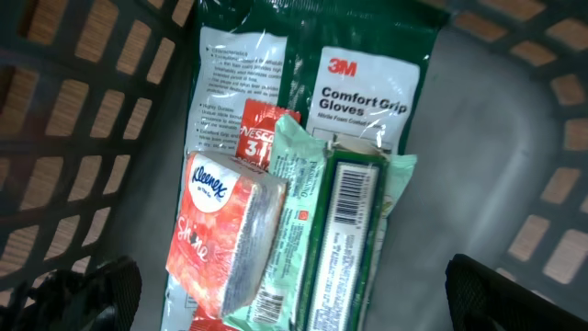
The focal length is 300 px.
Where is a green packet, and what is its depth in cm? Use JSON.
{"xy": [342, 243], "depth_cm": 13.4}
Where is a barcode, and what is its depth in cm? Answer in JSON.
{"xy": [268, 307], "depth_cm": 16.8}
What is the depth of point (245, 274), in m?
0.153
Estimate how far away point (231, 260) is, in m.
0.141
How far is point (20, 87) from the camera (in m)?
0.113
